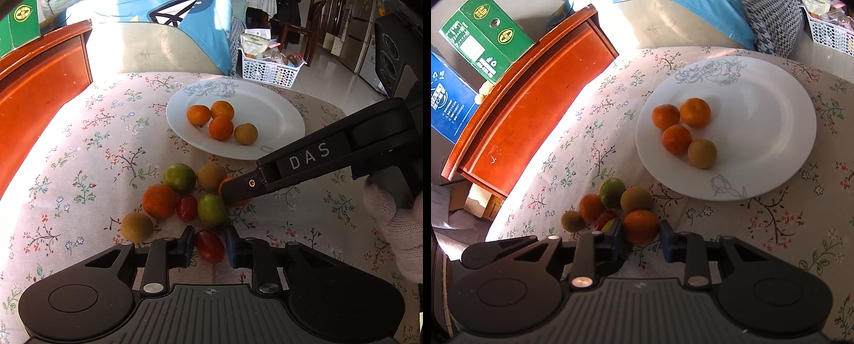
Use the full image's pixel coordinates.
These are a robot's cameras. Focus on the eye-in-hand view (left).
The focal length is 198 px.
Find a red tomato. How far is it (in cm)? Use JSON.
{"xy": [209, 246], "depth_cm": 13.6}
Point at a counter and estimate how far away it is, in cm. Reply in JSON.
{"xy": [92, 148], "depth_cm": 23.2}
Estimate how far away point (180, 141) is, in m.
0.246
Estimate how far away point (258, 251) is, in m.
0.089
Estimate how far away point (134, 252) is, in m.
0.092
